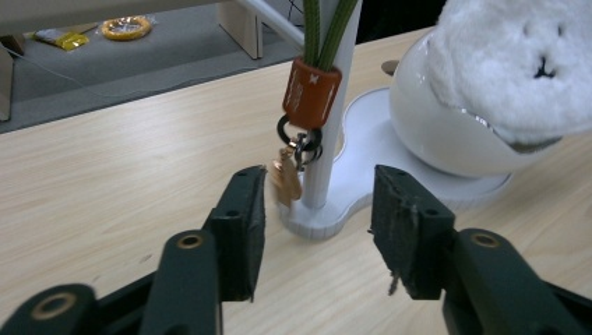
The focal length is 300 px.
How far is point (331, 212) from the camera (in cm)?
23.5
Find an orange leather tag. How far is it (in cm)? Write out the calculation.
Position in the image: (313, 84)
Endpoints: (299, 125), (317, 68)
Size in pixels = √((317 − 299)² + (125 − 68)²) = 60 px
Physical size ≈ 2.9 cm
Depth = focal length × physical size / size in pixels = 300 × 2.9 / 60 = 14.5 cm
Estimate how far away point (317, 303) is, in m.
0.20
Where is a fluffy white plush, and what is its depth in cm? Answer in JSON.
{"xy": [510, 52], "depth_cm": 20.3}
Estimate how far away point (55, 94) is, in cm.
140.0
